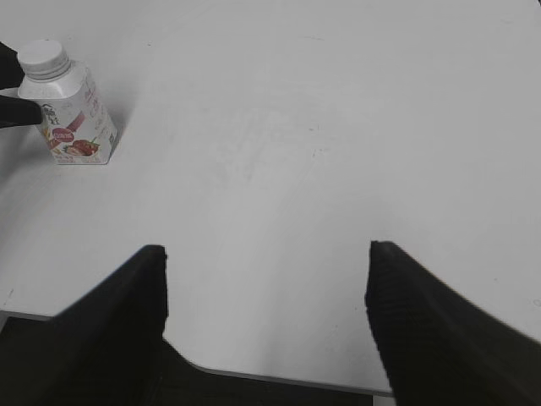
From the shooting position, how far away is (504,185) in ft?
1.354

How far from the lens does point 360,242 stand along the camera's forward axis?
0.380 metres

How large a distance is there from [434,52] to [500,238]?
0.894 feet

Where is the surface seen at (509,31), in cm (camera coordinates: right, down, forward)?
(31.7, -20.9, 56.0)

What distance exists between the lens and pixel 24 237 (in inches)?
15.46

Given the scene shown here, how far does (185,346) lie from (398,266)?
27.1cm

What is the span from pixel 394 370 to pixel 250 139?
14.75 inches

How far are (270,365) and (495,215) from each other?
25.0cm

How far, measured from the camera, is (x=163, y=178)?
0.430 m

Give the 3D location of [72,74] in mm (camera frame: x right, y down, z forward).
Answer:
(-181, -103, 378)

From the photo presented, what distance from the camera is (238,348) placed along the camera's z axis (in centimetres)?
32.8

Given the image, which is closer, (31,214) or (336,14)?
(31,214)

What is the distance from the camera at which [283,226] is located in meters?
0.392

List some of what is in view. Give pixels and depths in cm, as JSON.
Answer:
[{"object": "bottle", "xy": [72, 114], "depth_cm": 39.0}]

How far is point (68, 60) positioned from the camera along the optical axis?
378 mm

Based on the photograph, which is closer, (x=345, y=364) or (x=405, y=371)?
(x=405, y=371)

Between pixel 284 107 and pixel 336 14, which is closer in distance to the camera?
pixel 284 107

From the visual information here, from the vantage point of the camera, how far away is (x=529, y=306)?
341 mm
